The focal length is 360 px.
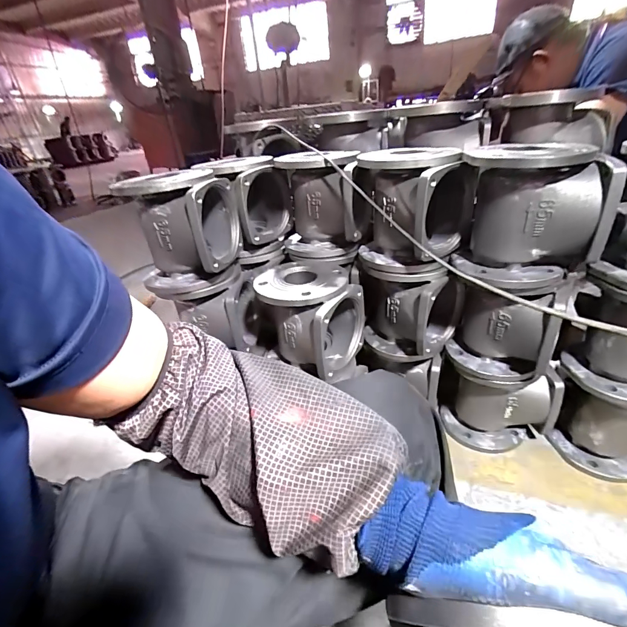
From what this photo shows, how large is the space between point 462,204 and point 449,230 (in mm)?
61

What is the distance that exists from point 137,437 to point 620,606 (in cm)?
28.9

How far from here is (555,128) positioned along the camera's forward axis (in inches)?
25.14

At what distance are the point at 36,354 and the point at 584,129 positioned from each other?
0.852 m

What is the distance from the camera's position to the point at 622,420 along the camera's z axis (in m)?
0.650

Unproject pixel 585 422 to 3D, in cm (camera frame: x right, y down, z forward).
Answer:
(53.5, 21.4, 70.6)

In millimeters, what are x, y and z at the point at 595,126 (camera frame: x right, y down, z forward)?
(504, -335, 642)

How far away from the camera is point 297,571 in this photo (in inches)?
10.63

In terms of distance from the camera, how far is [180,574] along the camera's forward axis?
10.25 inches

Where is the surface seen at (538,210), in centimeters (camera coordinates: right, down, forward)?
(32.9, -15.0, 52.3)

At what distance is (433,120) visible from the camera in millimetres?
682

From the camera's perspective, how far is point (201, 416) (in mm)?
257

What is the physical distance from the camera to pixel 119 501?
0.979 ft

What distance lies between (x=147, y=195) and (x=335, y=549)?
0.594m

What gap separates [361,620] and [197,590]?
41.3cm

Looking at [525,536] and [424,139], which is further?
[424,139]

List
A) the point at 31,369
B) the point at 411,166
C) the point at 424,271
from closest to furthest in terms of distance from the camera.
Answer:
the point at 31,369 < the point at 411,166 < the point at 424,271

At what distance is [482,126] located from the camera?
2.286 ft

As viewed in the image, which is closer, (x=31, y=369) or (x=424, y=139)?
(x=31, y=369)

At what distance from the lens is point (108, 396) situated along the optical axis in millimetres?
222

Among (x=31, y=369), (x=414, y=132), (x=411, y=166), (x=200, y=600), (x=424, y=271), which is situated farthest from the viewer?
(x=414, y=132)

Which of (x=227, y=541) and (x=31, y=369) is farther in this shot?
(x=227, y=541)

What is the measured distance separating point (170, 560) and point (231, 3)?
2.611m
